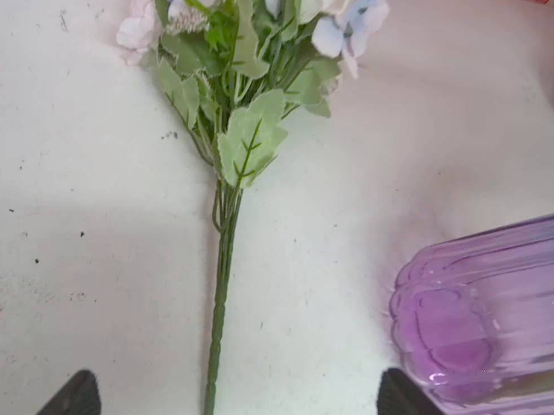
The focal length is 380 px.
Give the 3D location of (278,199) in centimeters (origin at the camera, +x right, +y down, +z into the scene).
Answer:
(0.0, -0.6, 27.0)

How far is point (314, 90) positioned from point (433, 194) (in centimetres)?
15.2

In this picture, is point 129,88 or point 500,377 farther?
point 129,88

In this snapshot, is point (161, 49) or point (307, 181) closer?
point (161, 49)

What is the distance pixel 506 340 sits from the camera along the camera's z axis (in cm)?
20.6

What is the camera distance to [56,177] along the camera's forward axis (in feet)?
0.705

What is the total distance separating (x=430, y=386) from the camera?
0.237m

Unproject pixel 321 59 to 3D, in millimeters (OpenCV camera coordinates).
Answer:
(25, -81, 219)

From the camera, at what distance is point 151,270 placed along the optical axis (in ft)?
0.712

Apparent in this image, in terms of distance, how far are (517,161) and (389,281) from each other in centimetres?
21.4

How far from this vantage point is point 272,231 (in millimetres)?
259

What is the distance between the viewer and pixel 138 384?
194mm

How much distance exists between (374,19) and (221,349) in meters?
0.199

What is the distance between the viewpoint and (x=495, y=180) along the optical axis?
0.370 metres

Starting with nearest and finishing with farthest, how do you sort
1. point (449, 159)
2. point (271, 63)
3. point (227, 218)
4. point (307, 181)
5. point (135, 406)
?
1. point (135, 406)
2. point (271, 63)
3. point (227, 218)
4. point (307, 181)
5. point (449, 159)

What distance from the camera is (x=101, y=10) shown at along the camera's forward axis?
0.905ft

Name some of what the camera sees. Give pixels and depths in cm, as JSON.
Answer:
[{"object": "lilac-and-white sprig", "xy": [256, 22], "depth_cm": 20.9}]

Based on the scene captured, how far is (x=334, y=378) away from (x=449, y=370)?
0.208 feet
